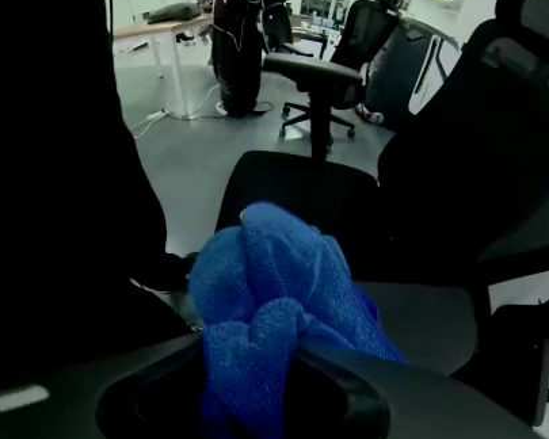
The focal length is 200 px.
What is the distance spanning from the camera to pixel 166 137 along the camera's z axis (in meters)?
1.474

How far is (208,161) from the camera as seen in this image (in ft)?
4.506

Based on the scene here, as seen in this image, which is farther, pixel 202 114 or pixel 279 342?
pixel 202 114

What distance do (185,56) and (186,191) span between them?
299.3cm

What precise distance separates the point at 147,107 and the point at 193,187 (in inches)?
51.62

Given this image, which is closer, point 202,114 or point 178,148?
point 178,148

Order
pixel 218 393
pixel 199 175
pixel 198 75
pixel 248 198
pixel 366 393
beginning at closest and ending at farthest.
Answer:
pixel 366 393 < pixel 218 393 < pixel 248 198 < pixel 199 175 < pixel 198 75

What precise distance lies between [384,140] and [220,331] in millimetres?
2258

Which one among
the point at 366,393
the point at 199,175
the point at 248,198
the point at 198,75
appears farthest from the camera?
the point at 198,75

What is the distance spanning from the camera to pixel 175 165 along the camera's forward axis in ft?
4.316

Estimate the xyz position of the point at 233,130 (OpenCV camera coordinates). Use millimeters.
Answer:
(-322, -739, 1606)

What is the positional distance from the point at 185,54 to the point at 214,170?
2925 mm

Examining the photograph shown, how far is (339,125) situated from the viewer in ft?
6.128

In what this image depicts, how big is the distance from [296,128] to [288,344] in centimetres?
187.4

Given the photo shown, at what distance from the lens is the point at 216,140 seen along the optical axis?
4.970 feet

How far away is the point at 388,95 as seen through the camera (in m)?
1.758

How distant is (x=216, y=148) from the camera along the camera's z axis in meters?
1.461

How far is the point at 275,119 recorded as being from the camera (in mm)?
1769

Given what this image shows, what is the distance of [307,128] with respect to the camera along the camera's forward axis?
69.28 inches

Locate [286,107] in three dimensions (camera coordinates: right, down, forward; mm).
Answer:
(131, -1046, 1813)

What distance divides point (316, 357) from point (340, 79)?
0.407m

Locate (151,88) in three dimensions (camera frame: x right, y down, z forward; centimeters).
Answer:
(-142.4, -161.0, 197.5)

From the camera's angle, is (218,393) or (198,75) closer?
(218,393)
